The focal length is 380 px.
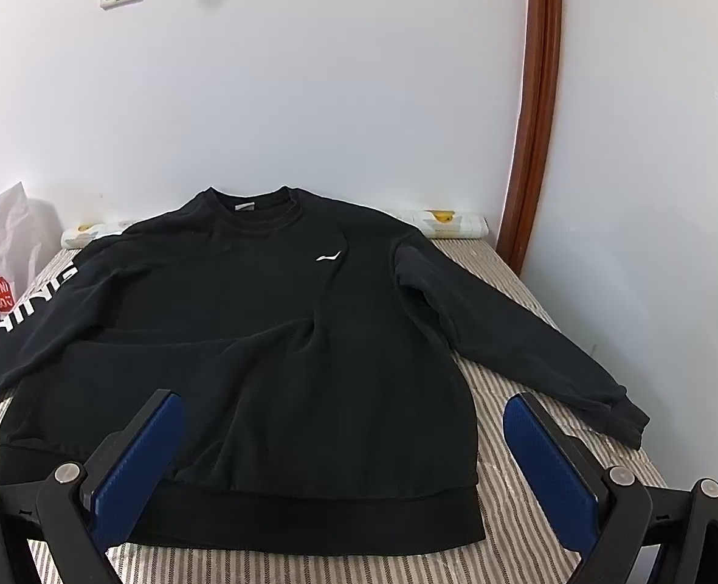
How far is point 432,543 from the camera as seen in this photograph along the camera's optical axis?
256 mm

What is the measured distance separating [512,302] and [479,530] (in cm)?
38.7

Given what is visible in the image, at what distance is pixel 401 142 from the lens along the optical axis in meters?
0.745

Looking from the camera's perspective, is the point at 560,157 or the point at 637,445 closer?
the point at 637,445

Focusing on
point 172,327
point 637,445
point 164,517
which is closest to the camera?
point 164,517

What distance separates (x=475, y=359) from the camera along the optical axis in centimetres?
46.1

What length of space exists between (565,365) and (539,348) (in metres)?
0.047

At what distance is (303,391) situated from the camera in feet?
1.258

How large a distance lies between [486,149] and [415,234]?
0.294 m

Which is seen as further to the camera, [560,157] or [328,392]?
[560,157]

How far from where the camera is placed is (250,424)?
33.6 cm

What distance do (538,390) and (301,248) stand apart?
442mm

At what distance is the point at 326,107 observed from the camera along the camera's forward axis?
2.249ft

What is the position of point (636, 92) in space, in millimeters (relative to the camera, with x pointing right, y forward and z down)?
(474, 440, -331)

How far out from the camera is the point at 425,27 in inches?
24.30

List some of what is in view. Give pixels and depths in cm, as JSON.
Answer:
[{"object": "striped bed", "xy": [337, 578], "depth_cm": 22.9}]

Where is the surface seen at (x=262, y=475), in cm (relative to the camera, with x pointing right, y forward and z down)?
(-8.4, 29.7, 16.2)

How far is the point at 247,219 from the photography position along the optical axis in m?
0.682
